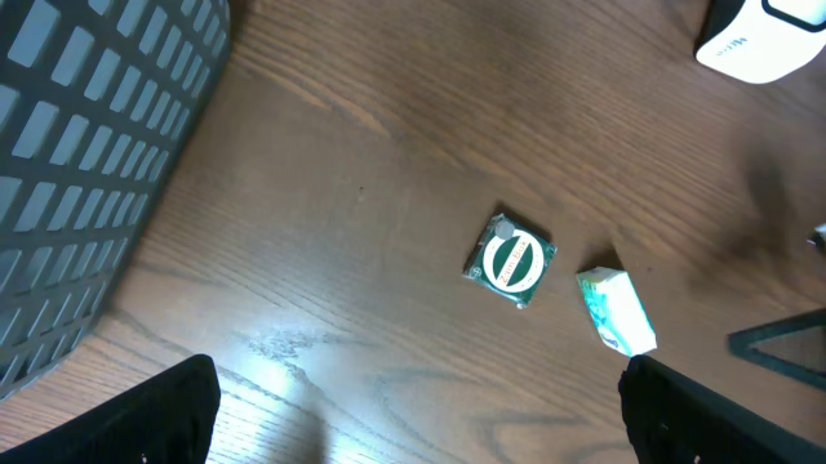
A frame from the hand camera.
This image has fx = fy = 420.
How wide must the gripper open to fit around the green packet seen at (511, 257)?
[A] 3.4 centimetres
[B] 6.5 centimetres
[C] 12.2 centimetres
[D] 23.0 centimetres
[B] 6.5 centimetres
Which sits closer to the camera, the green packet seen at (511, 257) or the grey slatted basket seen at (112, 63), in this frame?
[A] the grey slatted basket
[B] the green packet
[A] the grey slatted basket
